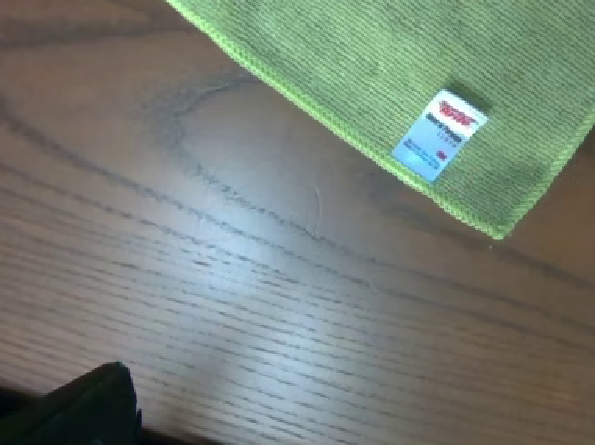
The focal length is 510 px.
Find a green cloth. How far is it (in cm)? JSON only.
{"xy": [369, 21], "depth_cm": 19.9}
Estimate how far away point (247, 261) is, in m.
0.233
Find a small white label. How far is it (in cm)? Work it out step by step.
Pixel: (448, 122)
Edges: (411, 169), (466, 103)
Size in pixels = √((466 - 411)² + (169 - 103)²) = 86 px
Actual size ≈ 3.4 cm
Depth = focal length × actual size / size in pixels = 510 × 3.4 / 86 = 20.2 cm
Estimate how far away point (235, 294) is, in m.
0.238
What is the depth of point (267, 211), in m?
0.226
